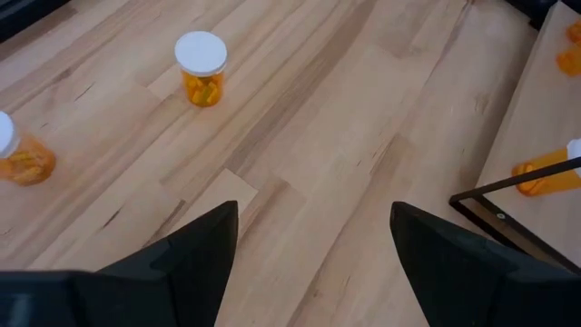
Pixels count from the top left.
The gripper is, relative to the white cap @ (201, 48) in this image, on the right.
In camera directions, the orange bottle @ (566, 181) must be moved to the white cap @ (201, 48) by 35 centimetres to the left, 12 centimetres up and 2 centimetres back.
